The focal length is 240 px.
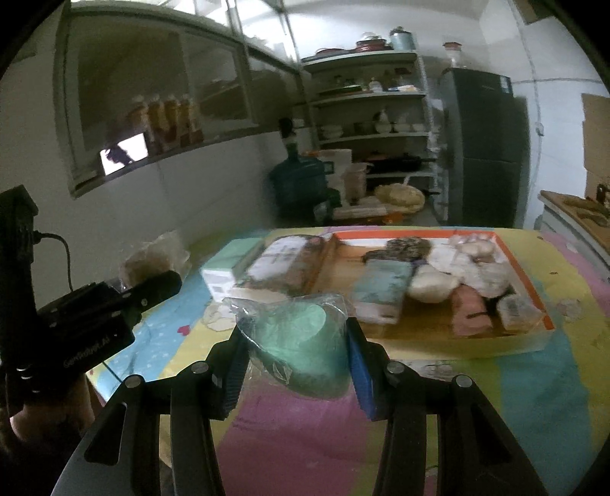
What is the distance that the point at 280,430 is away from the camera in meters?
0.17

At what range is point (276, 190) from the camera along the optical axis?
42.85 inches

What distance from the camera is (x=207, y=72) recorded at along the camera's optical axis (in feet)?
2.34

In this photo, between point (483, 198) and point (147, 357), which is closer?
point (147, 357)

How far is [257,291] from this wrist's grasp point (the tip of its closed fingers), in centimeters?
14.0

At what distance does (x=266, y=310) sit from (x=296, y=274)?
0.523 ft

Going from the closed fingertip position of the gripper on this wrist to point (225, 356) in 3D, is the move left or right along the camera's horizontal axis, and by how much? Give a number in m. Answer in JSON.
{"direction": "left", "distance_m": 0.030}

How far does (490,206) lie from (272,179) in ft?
5.79

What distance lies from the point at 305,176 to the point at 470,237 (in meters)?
0.86

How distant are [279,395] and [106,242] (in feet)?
1.50

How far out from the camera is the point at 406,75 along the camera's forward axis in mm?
1420

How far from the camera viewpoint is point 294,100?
168.0cm

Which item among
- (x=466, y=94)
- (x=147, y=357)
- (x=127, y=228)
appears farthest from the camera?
(x=466, y=94)

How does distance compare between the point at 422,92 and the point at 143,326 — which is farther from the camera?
the point at 422,92

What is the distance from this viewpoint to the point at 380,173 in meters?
1.75

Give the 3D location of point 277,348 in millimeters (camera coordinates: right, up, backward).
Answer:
(-9, -37, -94)

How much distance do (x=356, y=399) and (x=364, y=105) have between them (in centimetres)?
220.7

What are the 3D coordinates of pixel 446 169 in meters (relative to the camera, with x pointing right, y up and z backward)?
(1.334, 0.834, -1.730)

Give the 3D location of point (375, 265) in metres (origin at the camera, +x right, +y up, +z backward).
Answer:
(0.086, -0.005, -0.259)

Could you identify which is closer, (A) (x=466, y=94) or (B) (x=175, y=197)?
(B) (x=175, y=197)

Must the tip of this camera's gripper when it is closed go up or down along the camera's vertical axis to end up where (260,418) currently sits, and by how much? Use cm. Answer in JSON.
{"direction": "down", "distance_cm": 10.8}

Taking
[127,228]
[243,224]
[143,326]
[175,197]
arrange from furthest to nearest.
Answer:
[243,224]
[175,197]
[127,228]
[143,326]

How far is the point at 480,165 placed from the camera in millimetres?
1298

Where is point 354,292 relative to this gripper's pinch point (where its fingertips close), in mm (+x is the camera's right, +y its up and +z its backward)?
(53, 5, -100)

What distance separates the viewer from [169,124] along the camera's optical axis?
49.7 centimetres

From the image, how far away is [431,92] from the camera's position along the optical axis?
1.46 meters

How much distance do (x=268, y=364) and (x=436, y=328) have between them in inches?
7.97
